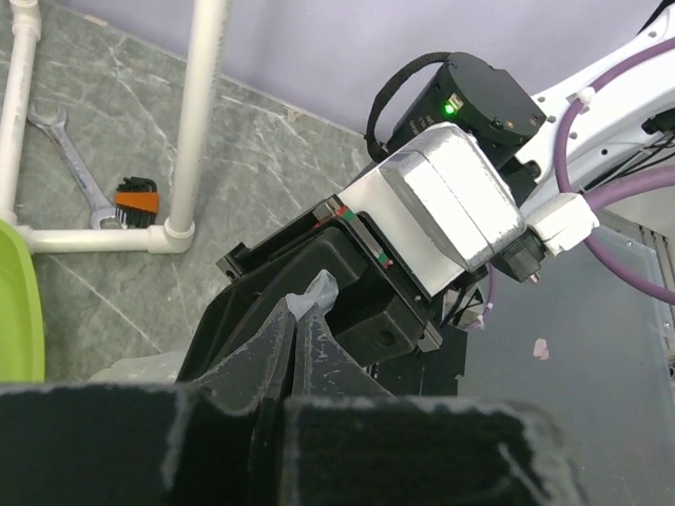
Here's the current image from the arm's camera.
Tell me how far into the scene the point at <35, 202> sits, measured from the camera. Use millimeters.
Approx. 514 mm.
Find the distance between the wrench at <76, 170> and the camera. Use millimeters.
Approx. 549 mm.
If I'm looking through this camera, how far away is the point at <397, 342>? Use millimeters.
Approx. 180 mm.
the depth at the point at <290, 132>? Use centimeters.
Approx. 71.9 cm.
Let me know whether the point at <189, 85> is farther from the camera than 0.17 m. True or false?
True.
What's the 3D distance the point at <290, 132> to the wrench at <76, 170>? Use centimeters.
Approx. 31.4 cm.
